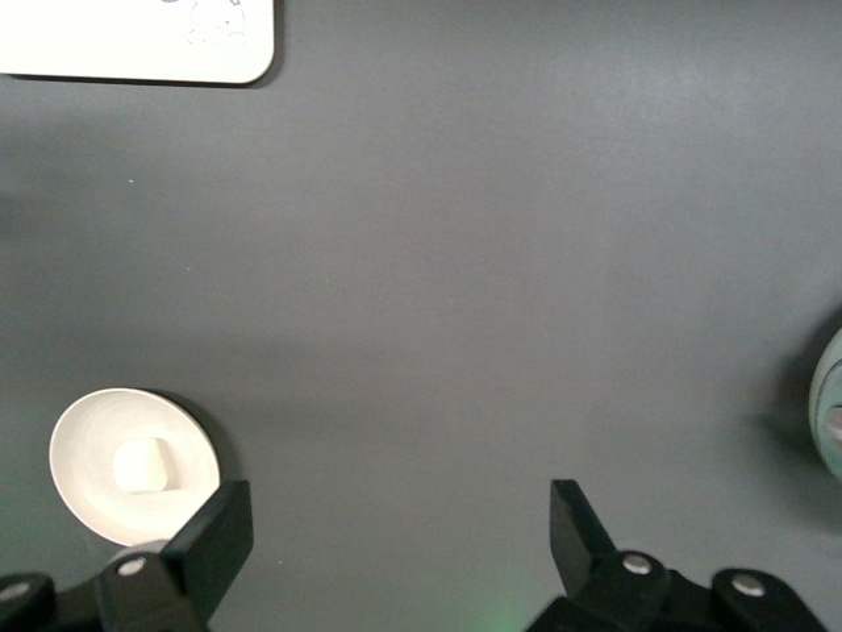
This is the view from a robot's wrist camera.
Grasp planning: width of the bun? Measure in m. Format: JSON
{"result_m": 0.063}

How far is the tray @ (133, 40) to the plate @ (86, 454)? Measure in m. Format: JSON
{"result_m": 0.458}

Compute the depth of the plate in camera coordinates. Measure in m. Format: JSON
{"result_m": 0.592}

